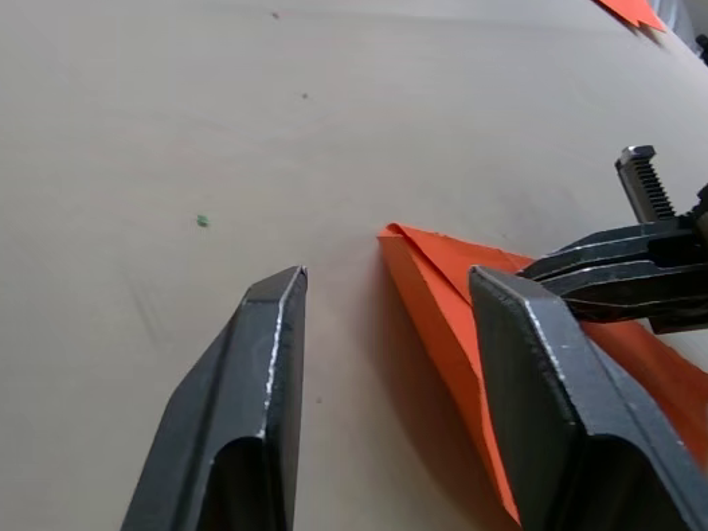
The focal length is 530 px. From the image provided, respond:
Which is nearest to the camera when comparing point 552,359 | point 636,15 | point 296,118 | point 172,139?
point 552,359

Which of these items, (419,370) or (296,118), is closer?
(419,370)

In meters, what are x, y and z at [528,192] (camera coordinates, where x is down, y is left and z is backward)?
(-0.034, -0.081, -0.246)

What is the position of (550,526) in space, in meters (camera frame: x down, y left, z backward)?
(0.033, -0.025, -0.067)

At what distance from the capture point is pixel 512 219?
22.8 centimetres

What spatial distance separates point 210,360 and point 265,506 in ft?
0.06

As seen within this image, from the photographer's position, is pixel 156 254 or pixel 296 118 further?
pixel 296 118

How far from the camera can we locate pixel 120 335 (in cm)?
12.6

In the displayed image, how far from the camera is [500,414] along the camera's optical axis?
81mm

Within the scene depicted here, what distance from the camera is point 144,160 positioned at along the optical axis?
0.16 m

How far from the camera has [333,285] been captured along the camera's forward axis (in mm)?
166

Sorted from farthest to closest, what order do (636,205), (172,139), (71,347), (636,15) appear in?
(636,15), (636,205), (172,139), (71,347)

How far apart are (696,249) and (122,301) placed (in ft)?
0.62

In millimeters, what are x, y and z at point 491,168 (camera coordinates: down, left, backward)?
(-44, -63, -242)

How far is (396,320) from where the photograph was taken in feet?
0.56

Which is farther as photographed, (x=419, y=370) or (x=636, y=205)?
(x=636, y=205)

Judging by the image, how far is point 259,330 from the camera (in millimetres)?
74

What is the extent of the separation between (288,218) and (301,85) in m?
0.07

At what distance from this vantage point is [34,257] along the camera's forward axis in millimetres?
128

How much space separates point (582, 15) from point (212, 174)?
431mm

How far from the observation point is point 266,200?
0.559ft

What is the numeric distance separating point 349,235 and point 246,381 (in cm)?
11.7

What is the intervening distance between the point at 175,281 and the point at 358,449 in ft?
0.21
